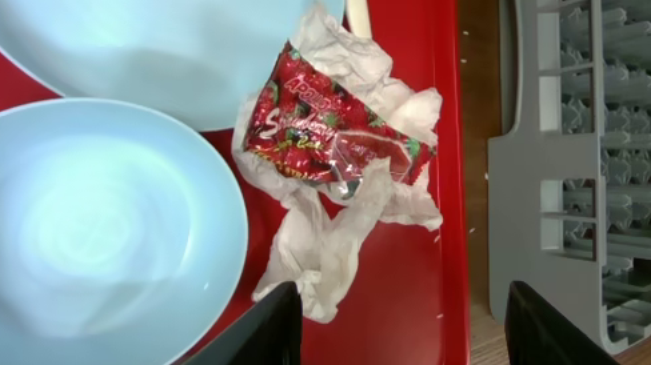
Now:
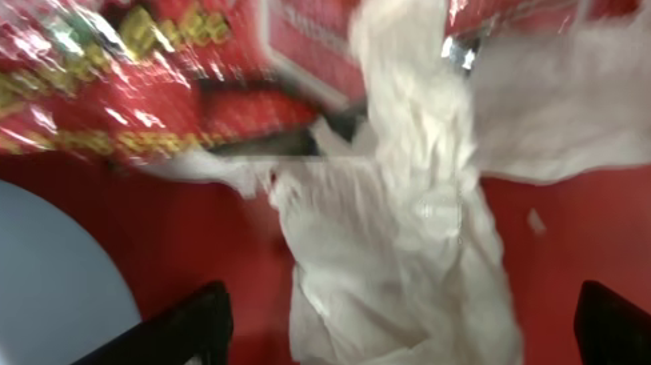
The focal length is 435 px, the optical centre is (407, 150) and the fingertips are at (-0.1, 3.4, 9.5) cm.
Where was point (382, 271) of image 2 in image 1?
[310, 244]
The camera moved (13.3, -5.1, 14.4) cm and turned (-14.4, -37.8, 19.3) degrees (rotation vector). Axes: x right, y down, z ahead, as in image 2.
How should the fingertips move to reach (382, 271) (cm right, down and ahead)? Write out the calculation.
In image 1: (310, 244)
Lens distortion: small
With the camera's turn undone = (310, 244) rotated by (14.4, 37.8, -19.3) degrees = (628, 111)
Shift in x = 628 - 382 = 246 px
Pixels from centre = 628 - 407 = 221 px
Depth = (focal length · move right - pixels from centre · move ahead) / shift = (435 · 13.3 - 221 · 14.4) / 246 = (5785.5 - 3182.4) / 246 = 2603.1 / 246 = 10.6 cm
Right of the camera = (x - centre x) · depth / focal length = (382 - 407) · 10.6 / 435 = -0.6 cm
Down from the camera = (y - centre y) · depth / focal length = (271 - 150) · 10.6 / 435 = 2.9 cm
Offset = (right, down, depth) - fingertips = (-0.6, 2.9, 10.6) - (-0.1, 3.4, 9.5) = (-0.5, -0.5, 1.1) cm
Between the fingers? maybe
